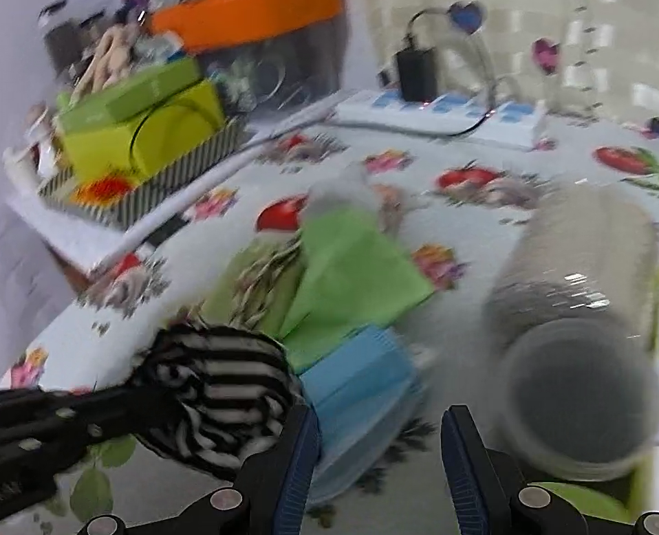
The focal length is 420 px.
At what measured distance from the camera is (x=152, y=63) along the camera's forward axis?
1.975ft

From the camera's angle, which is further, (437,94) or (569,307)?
(437,94)

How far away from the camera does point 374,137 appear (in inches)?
18.93

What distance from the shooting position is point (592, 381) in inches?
5.26

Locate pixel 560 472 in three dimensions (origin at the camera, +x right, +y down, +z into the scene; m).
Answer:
(0.076, 0.067, 0.113)

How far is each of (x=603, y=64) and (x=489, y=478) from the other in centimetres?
51.6

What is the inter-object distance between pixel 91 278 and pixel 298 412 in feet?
1.276

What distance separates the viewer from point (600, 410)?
12.4cm

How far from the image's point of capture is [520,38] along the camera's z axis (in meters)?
0.446

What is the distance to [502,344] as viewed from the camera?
8.36 inches

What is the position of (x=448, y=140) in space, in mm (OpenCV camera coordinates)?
(128, -143, 443)

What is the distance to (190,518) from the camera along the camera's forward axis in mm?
69

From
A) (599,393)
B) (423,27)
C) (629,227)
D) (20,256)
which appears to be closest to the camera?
(599,393)

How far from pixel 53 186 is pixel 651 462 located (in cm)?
83.5

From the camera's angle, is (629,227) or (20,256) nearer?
(629,227)

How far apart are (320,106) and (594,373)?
23.28 inches

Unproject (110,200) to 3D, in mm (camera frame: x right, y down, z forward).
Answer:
(-300, -97, 520)

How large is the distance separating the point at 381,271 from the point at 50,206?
61.3 cm

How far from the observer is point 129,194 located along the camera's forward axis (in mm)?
440

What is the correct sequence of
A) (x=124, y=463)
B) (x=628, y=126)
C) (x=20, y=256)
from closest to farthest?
(x=124, y=463), (x=628, y=126), (x=20, y=256)

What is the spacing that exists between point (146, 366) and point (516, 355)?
14.7 cm

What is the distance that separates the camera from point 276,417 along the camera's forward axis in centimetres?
16.8

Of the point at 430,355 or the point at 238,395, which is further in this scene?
the point at 430,355
